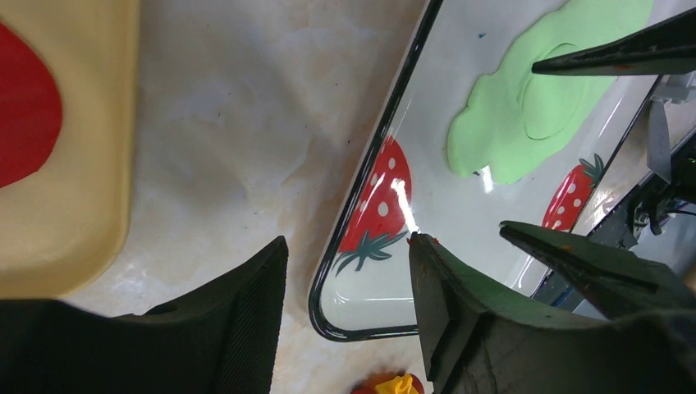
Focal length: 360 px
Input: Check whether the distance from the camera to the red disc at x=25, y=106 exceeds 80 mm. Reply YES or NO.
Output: YES
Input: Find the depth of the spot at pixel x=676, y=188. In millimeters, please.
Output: 446 mm
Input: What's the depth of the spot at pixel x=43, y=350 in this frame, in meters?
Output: 0.034 m
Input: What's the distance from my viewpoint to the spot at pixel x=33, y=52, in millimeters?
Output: 107 mm
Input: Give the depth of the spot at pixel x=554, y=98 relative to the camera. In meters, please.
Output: 0.252 m
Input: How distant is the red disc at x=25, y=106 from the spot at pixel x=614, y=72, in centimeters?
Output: 22.3 cm
